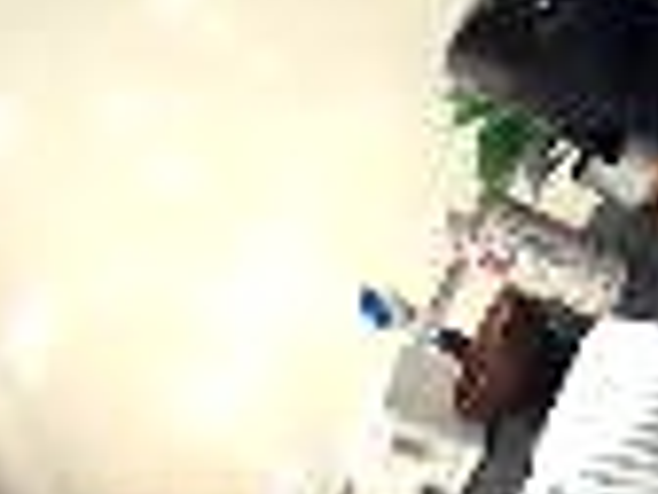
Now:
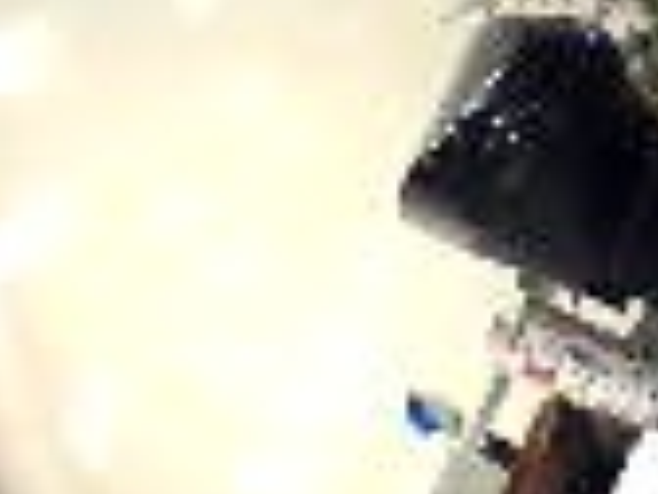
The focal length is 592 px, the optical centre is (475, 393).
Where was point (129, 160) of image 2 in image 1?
[69, 60]
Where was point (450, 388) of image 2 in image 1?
[402, 282]
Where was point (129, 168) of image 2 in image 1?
[69, 68]
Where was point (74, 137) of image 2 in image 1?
[12, 39]
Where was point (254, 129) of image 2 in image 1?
[201, 23]
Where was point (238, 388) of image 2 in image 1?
[184, 291]
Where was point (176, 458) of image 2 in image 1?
[122, 367]
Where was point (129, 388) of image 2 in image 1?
[71, 297]
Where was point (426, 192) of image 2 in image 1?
[482, 39]
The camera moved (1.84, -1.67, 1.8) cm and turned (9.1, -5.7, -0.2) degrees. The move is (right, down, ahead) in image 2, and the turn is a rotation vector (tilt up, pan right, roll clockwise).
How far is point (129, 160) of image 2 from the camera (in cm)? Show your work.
Same point in image 1: (69, 60)
Lens distortion: too large to triangulate
Depth by eye ≈ 104.1 cm
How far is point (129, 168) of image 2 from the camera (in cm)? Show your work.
Same point in image 1: (69, 68)
Lens distortion: too large to triangulate
Depth by eye ≈ 105.4 cm
